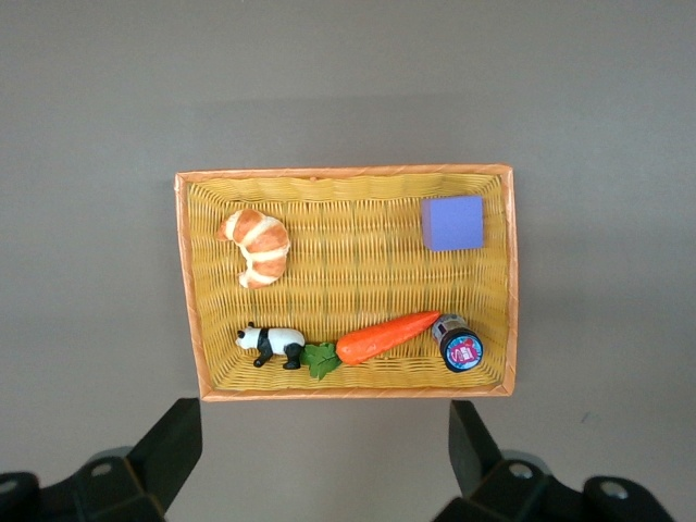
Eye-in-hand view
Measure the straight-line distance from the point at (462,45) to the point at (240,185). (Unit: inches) ~12.9 in
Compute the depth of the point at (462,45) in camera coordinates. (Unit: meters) ~0.527 m
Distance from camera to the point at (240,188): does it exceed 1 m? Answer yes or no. no
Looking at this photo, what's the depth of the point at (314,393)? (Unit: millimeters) ~525 mm
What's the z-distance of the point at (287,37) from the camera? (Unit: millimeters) ~526 mm
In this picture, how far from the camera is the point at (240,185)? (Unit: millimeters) ~510 mm
